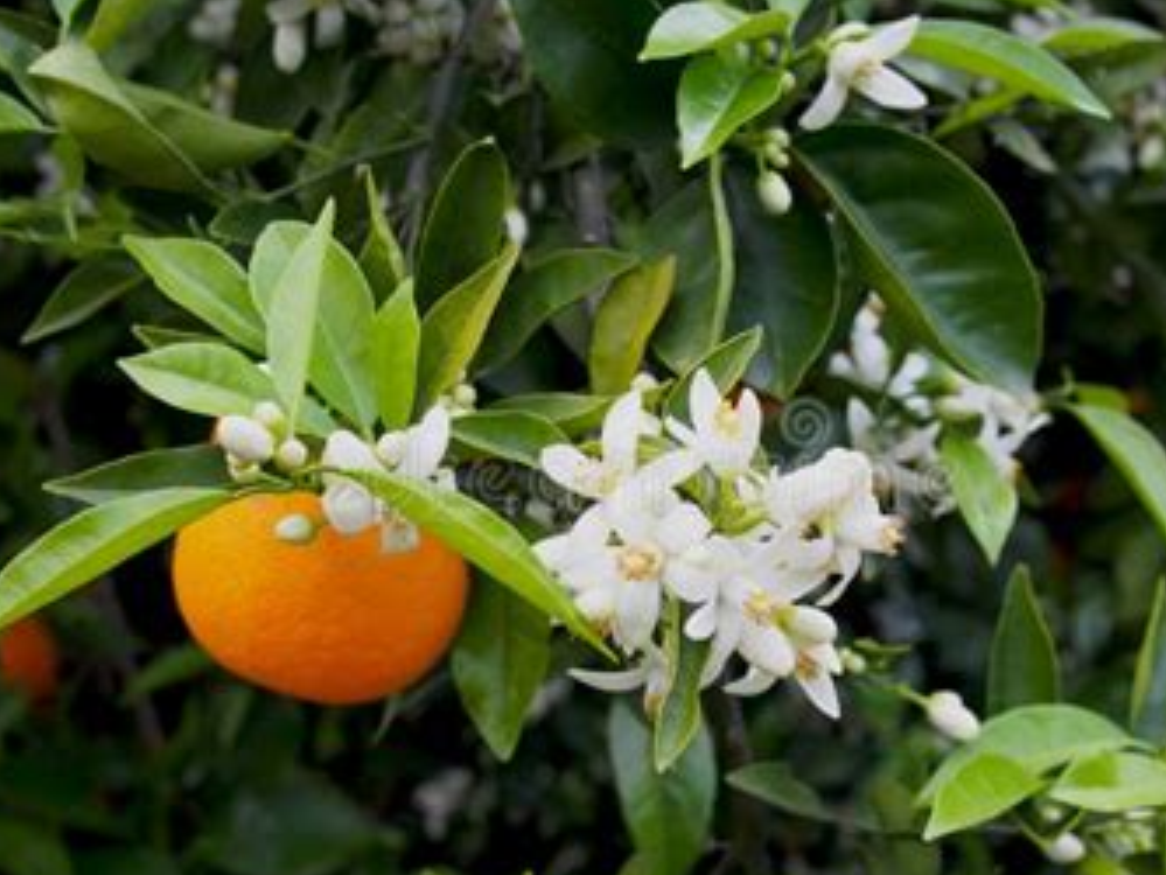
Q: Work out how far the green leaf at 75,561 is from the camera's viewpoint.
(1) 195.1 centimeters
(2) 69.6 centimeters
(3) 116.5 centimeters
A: 2
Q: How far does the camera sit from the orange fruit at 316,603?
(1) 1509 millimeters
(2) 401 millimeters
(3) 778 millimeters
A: 3
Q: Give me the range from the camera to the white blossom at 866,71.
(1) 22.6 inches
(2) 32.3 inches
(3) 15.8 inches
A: 2
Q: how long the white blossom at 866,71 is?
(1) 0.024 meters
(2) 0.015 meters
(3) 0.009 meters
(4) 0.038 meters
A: 4
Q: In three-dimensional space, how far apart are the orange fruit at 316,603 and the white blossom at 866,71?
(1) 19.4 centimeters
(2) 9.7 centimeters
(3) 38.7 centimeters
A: 1
